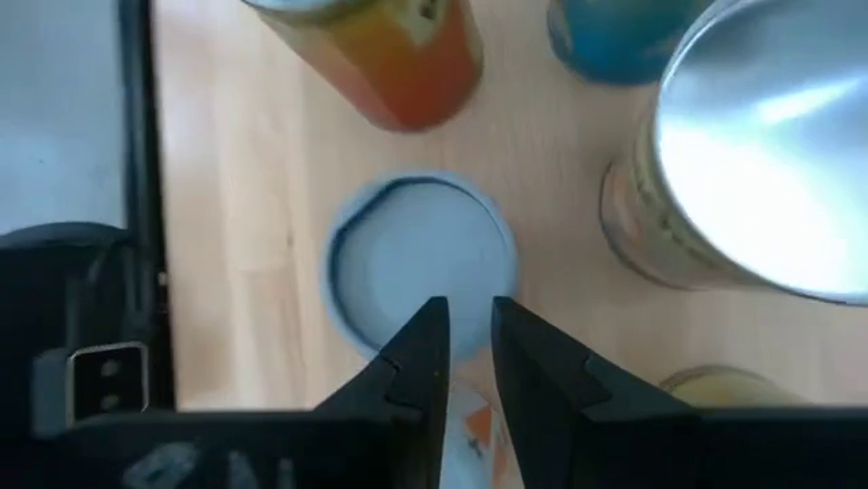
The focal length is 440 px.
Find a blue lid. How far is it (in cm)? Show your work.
Pixel: (421, 243)
Opposite edges: (326, 262), (517, 268)
Apparent span = √((517 - 326)² + (268 - 262)²) = 191 px
Real span ≈ 6.2 cm
Depth = focal length · real span / apparent span = 440 · 6.2 / 191 = 14.3 cm
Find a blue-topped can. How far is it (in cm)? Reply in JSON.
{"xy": [616, 35], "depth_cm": 15.5}
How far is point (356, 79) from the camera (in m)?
0.15
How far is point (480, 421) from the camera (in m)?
0.16
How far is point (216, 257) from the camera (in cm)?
27.7
